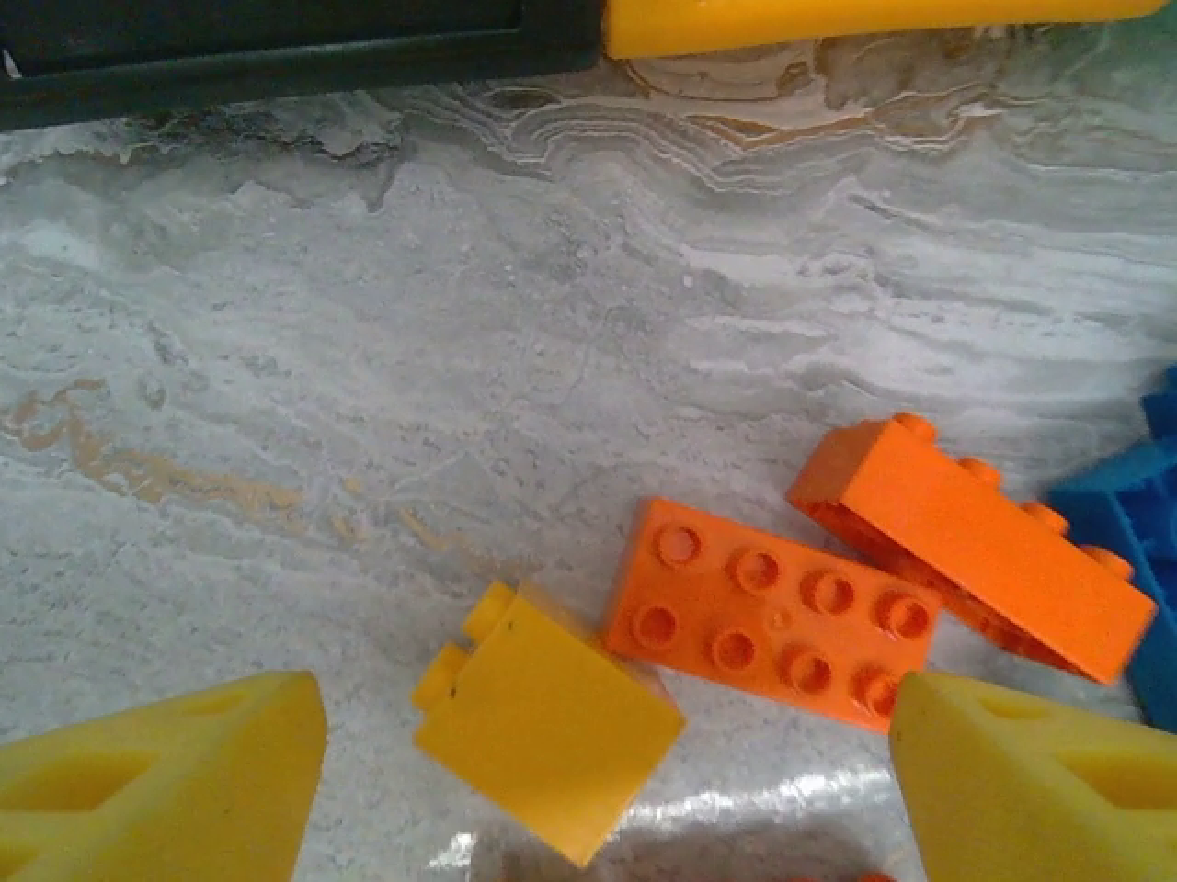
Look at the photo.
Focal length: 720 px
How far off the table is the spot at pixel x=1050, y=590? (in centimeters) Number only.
3.1

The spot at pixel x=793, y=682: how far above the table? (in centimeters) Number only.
2.3

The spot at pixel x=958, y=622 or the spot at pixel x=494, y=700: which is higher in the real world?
spot at pixel x=494, y=700

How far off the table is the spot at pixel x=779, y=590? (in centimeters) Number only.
1.9

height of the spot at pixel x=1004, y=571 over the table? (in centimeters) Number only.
3.1

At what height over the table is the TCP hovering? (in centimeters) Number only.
6.7

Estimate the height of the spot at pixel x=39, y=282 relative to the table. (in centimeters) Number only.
0.0

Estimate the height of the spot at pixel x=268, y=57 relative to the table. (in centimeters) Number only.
3.2

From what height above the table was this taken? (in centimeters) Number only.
16.2

